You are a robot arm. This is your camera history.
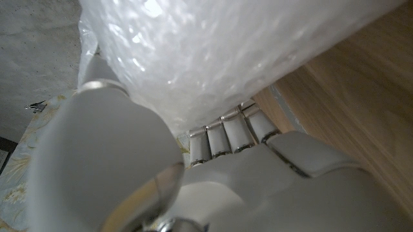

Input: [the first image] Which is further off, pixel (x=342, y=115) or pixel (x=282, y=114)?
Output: Pixel (x=282, y=114)
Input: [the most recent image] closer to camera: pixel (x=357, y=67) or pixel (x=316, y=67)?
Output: Pixel (x=357, y=67)
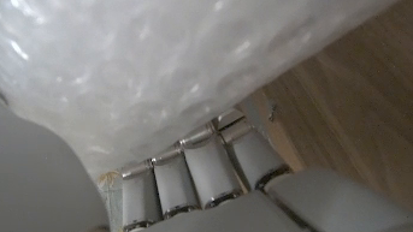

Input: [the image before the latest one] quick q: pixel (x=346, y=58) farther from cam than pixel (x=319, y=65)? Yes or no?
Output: No
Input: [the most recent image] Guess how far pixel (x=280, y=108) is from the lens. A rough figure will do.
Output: 30 cm
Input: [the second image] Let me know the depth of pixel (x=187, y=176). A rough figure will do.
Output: 10 cm
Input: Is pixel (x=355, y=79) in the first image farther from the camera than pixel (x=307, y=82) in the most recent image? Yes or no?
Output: No
